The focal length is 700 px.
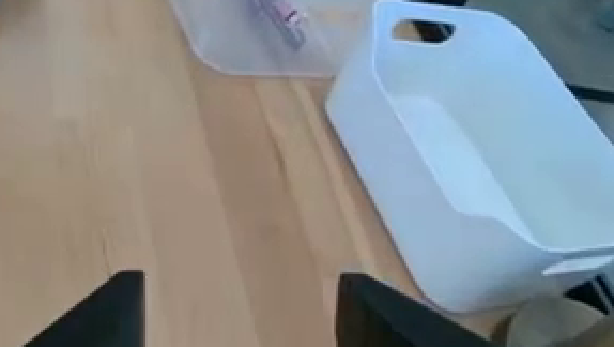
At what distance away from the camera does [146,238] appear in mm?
356

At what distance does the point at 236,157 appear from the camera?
42.8 cm

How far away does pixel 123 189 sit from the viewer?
36.9cm

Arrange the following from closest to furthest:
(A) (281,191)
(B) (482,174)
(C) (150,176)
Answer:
(C) (150,176) < (A) (281,191) < (B) (482,174)

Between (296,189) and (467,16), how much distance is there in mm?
190

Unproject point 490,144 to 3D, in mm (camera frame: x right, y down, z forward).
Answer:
(131, -21, 539)

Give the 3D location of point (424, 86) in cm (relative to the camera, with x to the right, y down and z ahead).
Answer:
(8.6, -6.5, 55.0)

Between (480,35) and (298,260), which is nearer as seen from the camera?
(298,260)

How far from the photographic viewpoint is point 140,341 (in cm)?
9.4

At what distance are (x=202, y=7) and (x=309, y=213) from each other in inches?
6.05

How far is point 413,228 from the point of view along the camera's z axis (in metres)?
0.43

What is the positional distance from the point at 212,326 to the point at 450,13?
29.0cm

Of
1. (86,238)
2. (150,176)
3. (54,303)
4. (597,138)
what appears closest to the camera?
(54,303)

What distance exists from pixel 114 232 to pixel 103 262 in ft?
0.07

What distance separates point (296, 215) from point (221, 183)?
0.161 feet

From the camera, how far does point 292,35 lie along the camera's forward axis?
477mm

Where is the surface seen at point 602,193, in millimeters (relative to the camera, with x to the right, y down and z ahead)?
(181, 13, 473)

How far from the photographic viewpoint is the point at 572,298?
1.516 feet

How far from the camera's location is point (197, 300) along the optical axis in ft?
1.14

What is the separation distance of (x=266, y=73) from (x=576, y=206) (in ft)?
0.72

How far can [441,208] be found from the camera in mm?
408

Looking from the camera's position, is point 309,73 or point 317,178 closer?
point 317,178

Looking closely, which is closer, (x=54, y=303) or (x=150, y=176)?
(x=54, y=303)
